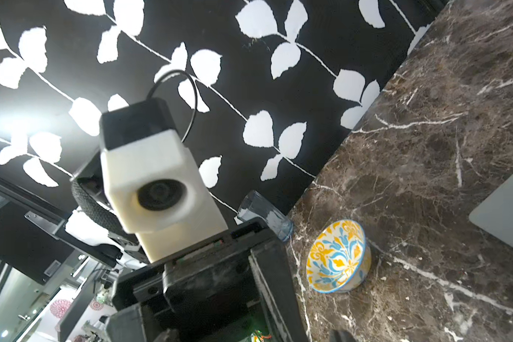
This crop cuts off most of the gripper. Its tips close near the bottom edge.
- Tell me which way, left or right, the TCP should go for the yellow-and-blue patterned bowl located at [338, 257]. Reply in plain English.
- The lateral correction needed for the yellow-and-blue patterned bowl is to the right.
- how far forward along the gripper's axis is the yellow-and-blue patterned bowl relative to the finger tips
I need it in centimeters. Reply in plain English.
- Depth-wise, along the approach, the yellow-and-blue patterned bowl lies in front of the fingers by 27.9 centimetres.
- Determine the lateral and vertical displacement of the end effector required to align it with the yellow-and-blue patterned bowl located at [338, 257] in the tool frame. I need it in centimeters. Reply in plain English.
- To center the yellow-and-blue patterned bowl located at [338, 257] on the tool axis, the gripper moves 14.9 centimetres right and 18.8 centimetres down.
